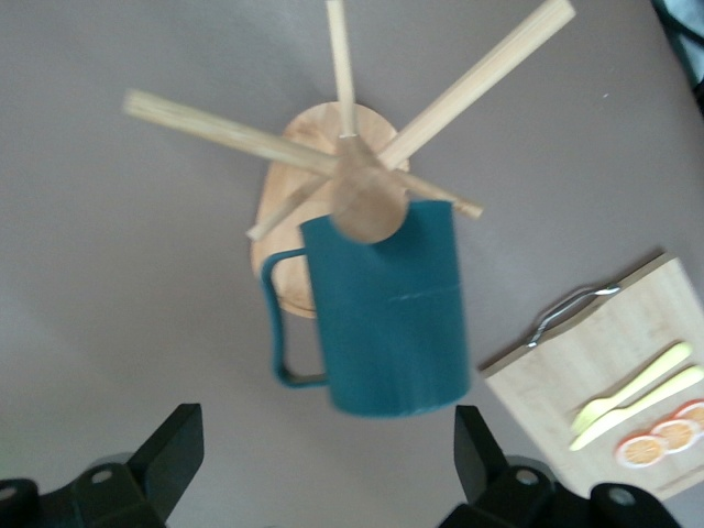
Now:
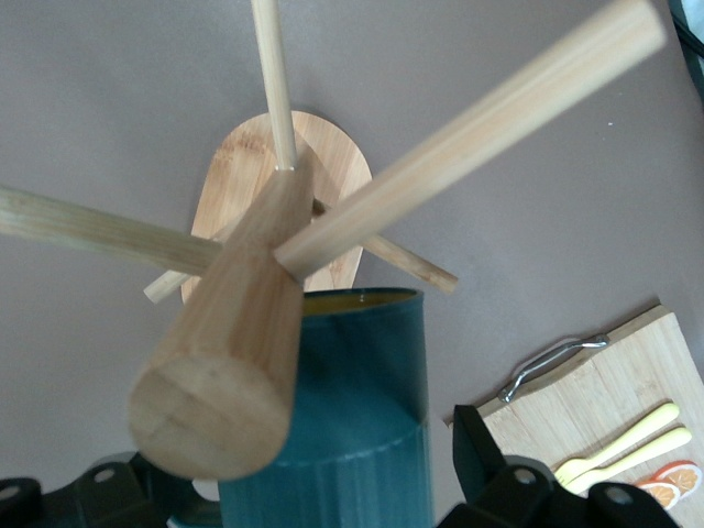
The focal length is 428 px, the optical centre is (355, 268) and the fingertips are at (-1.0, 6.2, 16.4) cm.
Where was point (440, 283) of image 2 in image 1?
[469, 211]
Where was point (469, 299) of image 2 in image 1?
[493, 255]
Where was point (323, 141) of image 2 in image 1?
[365, 125]
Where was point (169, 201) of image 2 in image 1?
[241, 183]
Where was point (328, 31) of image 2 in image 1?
[366, 36]
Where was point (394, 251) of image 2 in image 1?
[433, 190]
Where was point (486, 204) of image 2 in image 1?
[504, 170]
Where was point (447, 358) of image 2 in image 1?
[477, 310]
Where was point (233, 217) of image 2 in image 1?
[293, 190]
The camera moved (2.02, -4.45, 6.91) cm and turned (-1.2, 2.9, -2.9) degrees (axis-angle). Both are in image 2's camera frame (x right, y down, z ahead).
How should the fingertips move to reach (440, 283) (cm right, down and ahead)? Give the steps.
Same point in image 1: (469, 211)
Lens distortion: small
With the camera's turn undone = (469, 211) rotated by (1.2, -2.9, 2.9) degrees = (449, 208)
Disparity in y = 208 - 283 = -75 px
Pixels from centre = 208 - 268 = -60 px
Depth = (focal length · move down - pixels from centre · move ahead) / disparity = (428 · (-4.45) - (-60) · 6.91) / (-75) = (-1904.6 - (-414.6)) / (-75) = -1490 / (-75) = 19.9 cm
Right of the camera = (x - centre x) · depth / focal length = (440 - 355) · 19.9 / 428 = 4.0 cm
Down from the camera = (y - centre y) · depth / focal length = (283 - 268) · 19.9 / 428 = 0.7 cm
Offset = (right, down, depth) - fingertips = (4.0, 0.7, 19.9) - (-1.0, 6.2, 16.4) = (5.0, -5.5, 3.5) cm
Is that point where the fingertips would close? no
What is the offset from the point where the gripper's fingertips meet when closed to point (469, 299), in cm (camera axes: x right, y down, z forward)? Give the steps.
Same point in image 1: (493, 255)
Lens distortion: small
With the camera's turn undone = (493, 255) rotated by (1.2, -2.9, 2.9) degrees = (470, 253)
Disparity in y = 253 - 299 = -46 px
Pixels from centre = 253 - 268 = -15 px
Depth = (focal length · move down - pixels from centre · move ahead) / disparity = (428 · (-4.45) - (-15) · 6.91) / (-46) = (-1904.6 - (-103.65)) / (-46) = -1800.95 / (-46) = 39.2 cm
Right of the camera = (x - centre x) · depth / focal length = (469 - 355) · 39.2 / 428 = 10.4 cm
Down from the camera = (y - centre y) · depth / focal length = (299 - 268) · 39.2 / 428 = 2.8 cm
Offset = (right, down, depth) - fingertips = (10.4, 2.8, 39.2) - (-1.0, 6.2, 16.4) = (11.4, -3.4, 22.8) cm
Is that point where the fingertips would close? no
